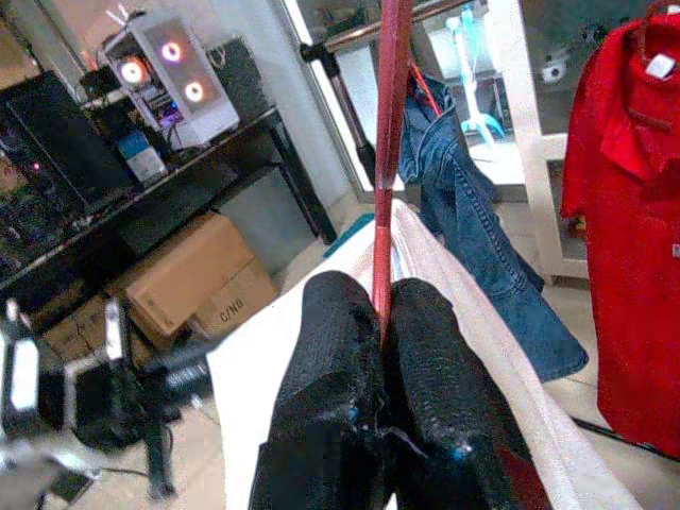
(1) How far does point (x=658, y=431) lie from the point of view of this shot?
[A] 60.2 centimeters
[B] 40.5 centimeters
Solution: [A] 60.2 centimeters
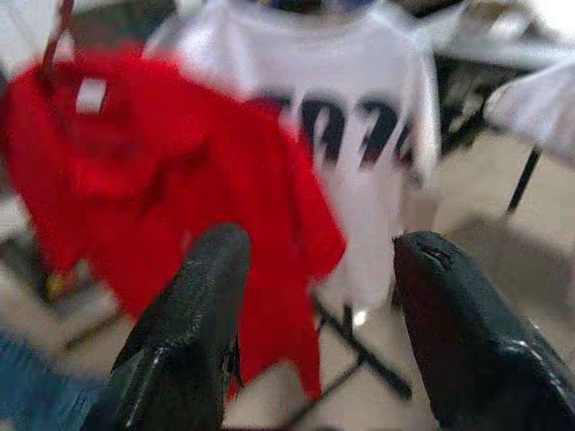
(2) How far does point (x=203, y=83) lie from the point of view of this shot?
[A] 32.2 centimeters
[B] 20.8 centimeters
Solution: [A] 32.2 centimeters
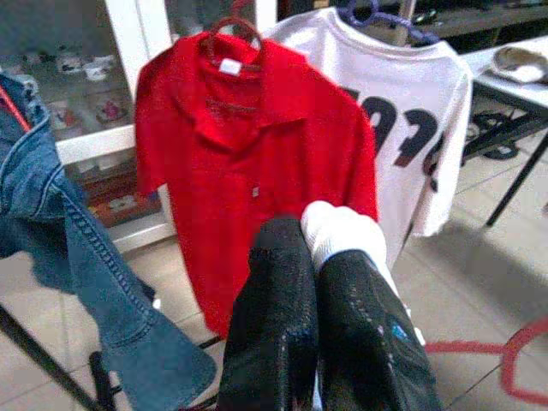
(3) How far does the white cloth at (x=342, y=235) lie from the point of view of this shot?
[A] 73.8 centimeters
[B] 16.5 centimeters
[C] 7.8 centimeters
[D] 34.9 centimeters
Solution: [C] 7.8 centimeters
